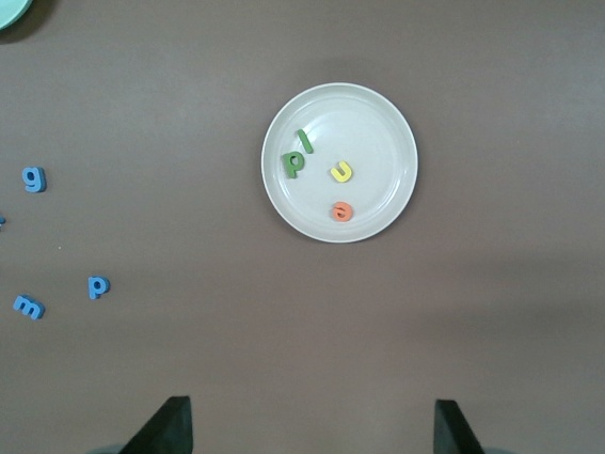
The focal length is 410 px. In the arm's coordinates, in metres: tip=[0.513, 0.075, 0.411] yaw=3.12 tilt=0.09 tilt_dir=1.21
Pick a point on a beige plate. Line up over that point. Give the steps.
Beige plate: at (373, 119)
Spot straight below the gripper: (341, 243)
Gap right in the picture ≈ 0.042 m
Gap up in the picture ≈ 0.158 m
Picture right, in the arm's axes = (cos(yaw), sin(yaw)) = (cos(3.12), sin(3.12)) = (-1.000, 0.022)
Picture up, in the arm's axes = (-sin(yaw), cos(yaw)) = (-0.022, -1.000)
Move = gap right · picture right + gap up · picture up = 0.042 · (-1.000, 0.022) + 0.158 · (-0.022, -1.000) = (-0.045, -0.157) m
Goal = tip + move = (0.513, 0.075) + (-0.045, -0.157) = (0.468, -0.082) m
Length of the move = √((-0.045)² + (-0.157)²) = 0.163 m
Lined up already (within 0.02 m)? 0.163 ≥ 0.02, so no
